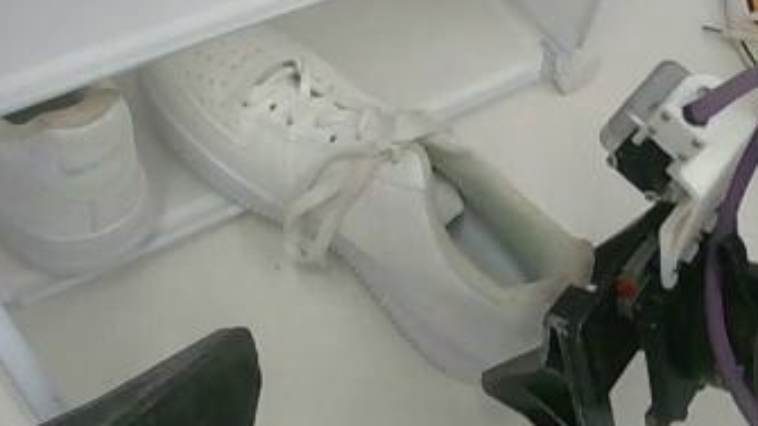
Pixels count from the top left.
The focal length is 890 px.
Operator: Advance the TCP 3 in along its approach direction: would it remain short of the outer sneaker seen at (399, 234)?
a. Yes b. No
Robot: a
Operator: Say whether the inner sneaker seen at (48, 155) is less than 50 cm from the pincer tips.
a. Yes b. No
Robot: a
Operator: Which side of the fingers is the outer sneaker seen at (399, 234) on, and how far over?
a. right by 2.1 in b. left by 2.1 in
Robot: b
